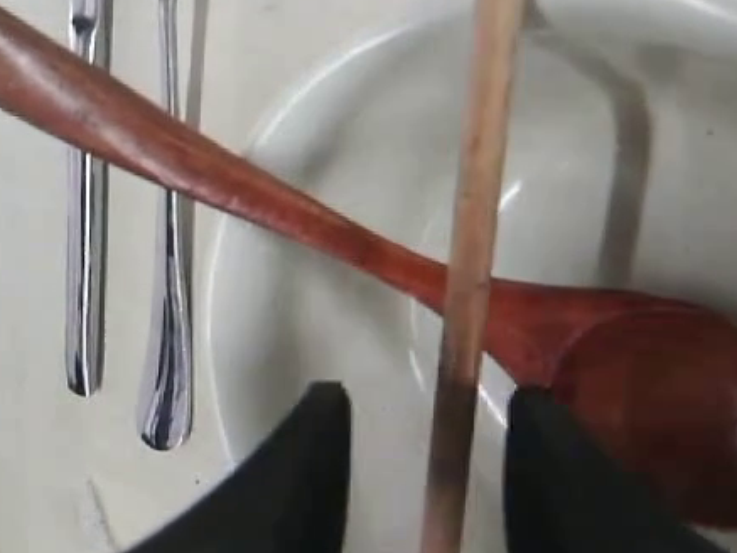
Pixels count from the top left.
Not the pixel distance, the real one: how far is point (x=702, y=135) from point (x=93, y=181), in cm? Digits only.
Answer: 16.7
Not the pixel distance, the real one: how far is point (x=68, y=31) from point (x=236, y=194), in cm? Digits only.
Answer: 12.7
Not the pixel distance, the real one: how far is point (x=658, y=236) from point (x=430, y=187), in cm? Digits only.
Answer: 4.5
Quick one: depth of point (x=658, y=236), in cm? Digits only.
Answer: 15.4
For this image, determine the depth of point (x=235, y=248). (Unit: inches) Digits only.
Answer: 5.9
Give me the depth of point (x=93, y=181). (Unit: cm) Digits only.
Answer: 24.0
